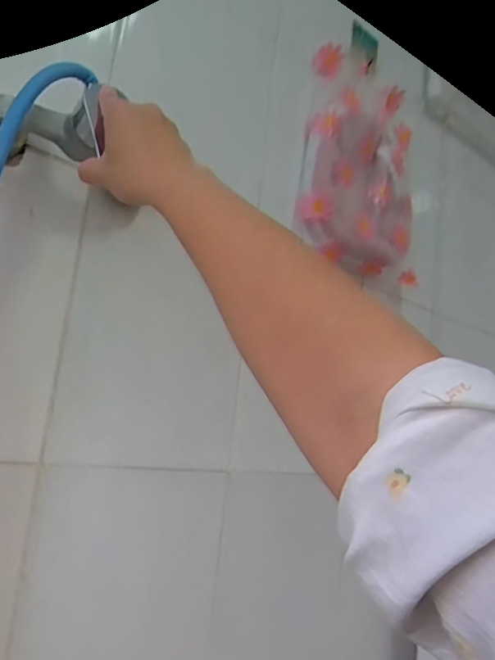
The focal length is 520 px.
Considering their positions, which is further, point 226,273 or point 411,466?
point 226,273

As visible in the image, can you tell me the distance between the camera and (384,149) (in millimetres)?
874

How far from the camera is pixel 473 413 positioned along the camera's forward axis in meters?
0.192

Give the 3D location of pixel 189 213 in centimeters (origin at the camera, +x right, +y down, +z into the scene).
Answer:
(-3.7, -7.5, 33.2)

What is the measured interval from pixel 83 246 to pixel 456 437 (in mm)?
483

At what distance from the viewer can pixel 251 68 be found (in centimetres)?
79.7

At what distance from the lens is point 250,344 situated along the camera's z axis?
0.287 metres

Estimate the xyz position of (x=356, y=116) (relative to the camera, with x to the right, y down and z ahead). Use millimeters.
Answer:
(174, -343, 834)

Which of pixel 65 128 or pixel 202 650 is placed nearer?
pixel 65 128

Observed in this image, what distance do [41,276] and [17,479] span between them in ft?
0.687

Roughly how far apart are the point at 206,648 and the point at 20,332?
451mm

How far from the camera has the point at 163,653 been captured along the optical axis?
0.649m

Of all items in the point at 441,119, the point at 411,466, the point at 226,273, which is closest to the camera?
the point at 411,466

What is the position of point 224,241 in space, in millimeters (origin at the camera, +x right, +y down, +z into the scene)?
(-14, -52, 309)

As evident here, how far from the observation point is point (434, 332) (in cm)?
107.6

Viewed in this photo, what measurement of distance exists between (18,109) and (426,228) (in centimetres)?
85.9

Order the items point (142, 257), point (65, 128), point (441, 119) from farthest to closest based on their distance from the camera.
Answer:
point (441, 119)
point (142, 257)
point (65, 128)

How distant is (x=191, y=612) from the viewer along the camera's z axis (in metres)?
0.655

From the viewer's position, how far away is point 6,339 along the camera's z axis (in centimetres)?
54.1

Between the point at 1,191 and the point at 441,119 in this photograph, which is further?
the point at 441,119

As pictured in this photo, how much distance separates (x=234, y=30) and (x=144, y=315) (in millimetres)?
481

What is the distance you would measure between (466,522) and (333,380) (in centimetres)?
8.7

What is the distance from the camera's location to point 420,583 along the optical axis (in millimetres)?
177
